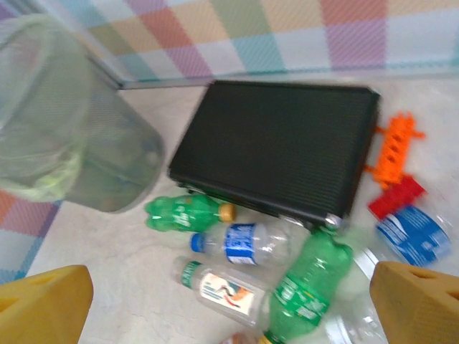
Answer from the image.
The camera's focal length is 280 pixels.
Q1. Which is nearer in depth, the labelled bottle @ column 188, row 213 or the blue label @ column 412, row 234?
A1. The blue label.

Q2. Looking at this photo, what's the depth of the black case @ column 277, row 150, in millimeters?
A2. 404mm.

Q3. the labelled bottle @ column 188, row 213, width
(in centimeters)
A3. 6cm.

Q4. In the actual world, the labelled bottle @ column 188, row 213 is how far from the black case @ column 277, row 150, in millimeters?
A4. 165mm.

